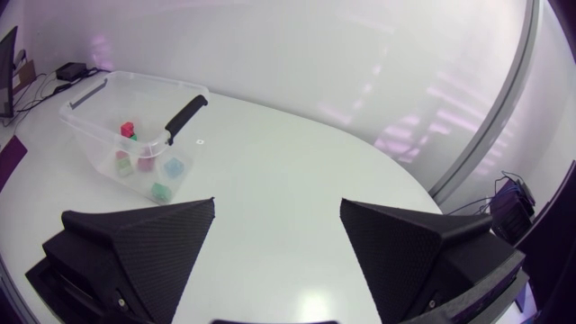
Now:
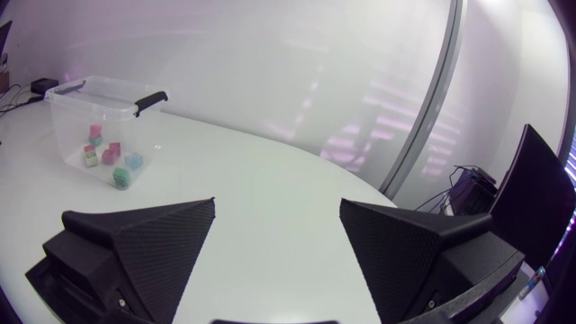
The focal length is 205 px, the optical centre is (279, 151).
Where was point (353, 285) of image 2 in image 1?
hidden
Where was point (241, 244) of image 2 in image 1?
[290, 268]
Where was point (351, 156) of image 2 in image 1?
[406, 147]
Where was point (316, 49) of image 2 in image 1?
[381, 29]
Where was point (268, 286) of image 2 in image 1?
[311, 312]
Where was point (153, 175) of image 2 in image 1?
[197, 183]
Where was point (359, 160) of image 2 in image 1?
[413, 152]
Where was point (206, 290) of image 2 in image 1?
[253, 317]
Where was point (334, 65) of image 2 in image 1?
[400, 49]
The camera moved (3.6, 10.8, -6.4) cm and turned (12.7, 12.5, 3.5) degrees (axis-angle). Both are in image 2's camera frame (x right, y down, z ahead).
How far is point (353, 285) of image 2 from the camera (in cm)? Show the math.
Match in image 1: hidden, so can't triangulate
Depth by eye ≈ 30.0 cm
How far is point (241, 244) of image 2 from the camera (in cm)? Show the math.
Match in image 1: (290, 268)
Lens distortion: too large to triangulate
Depth by eye ≈ 32.8 cm
